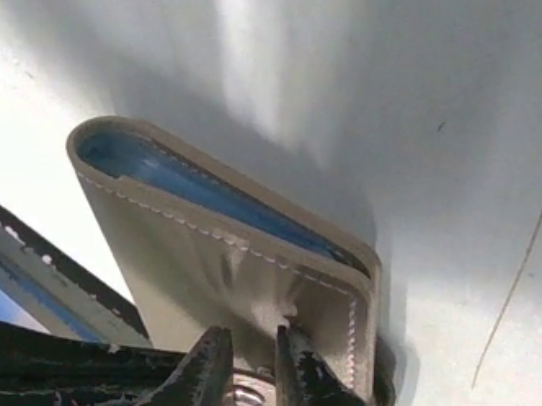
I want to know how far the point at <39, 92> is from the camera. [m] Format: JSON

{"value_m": 0.19}

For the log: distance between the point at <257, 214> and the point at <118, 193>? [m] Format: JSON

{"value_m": 0.03}

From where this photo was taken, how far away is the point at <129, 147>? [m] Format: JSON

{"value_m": 0.15}

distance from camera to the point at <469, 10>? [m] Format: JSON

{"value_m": 0.08}

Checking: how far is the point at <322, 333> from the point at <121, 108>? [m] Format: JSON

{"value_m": 0.07}

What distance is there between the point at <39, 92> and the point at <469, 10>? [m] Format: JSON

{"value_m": 0.13}

